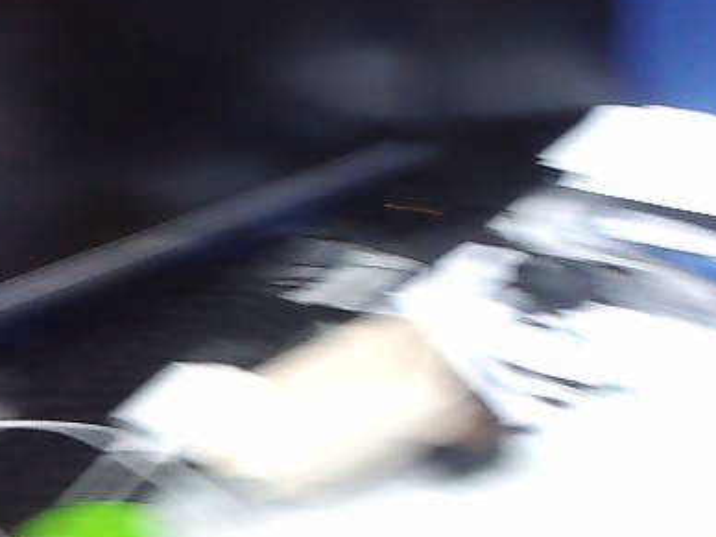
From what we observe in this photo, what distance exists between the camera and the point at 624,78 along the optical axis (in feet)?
3.60

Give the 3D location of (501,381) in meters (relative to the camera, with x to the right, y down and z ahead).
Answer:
(0.128, 0.101, 0.743)

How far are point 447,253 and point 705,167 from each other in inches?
11.82

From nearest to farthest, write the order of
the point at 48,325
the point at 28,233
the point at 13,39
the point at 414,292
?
the point at 13,39
the point at 28,233
the point at 48,325
the point at 414,292

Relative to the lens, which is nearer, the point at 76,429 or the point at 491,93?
the point at 76,429

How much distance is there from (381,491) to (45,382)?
0.28 m

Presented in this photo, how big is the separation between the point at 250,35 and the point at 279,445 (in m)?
0.33

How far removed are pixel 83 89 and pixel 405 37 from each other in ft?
1.08

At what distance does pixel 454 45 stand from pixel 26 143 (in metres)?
0.45

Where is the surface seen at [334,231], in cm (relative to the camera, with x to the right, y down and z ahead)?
(-2.7, -4.4, 100.8)

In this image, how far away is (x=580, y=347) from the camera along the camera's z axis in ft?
2.57

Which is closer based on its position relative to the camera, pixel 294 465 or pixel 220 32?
pixel 294 465

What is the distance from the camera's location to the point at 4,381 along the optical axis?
0.69m

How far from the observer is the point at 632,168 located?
88.6 centimetres

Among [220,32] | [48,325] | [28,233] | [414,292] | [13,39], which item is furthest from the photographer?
[414,292]

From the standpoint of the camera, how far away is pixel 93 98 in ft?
2.00

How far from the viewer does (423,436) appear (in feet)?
2.06

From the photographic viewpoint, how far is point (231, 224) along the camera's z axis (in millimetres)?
742

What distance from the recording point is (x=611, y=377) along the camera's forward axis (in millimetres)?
745

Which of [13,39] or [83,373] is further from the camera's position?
[83,373]

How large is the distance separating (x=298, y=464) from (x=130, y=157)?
0.857 ft

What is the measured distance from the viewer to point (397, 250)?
96.7cm

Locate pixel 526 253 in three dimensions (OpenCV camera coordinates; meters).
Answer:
(0.190, -0.016, 0.931)
